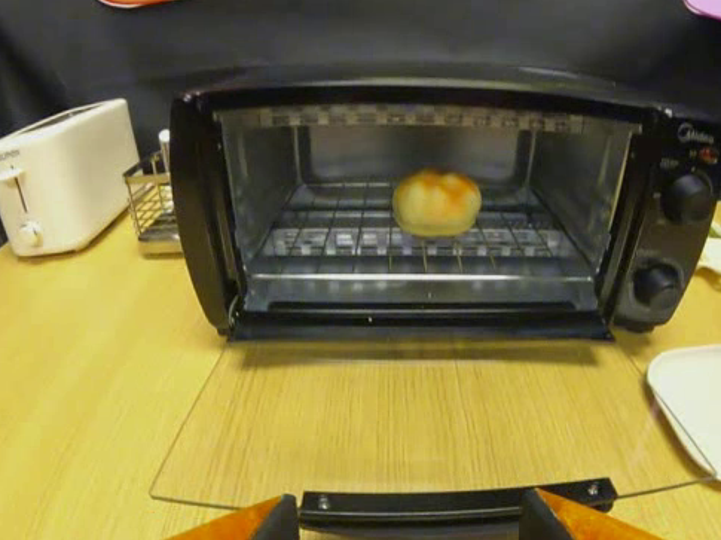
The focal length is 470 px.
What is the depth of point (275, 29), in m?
0.541
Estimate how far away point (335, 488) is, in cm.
22.2
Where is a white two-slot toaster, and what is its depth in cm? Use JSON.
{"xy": [57, 164], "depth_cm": 35.3}
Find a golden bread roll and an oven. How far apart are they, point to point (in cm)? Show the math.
Golden bread roll: at (440, 198), depth ≈ 33.2 cm
Oven: at (579, 164), depth ≈ 31.8 cm
Difference in the image plane ≈ 10.5 cm
Depth difference = 33.2 - 31.8 = 1.4 cm
Straight-line distance = √(difference in the image plane² + depth difference²) = √(10.5² + 1.4²) = 10.6 cm
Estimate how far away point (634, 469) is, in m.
0.230
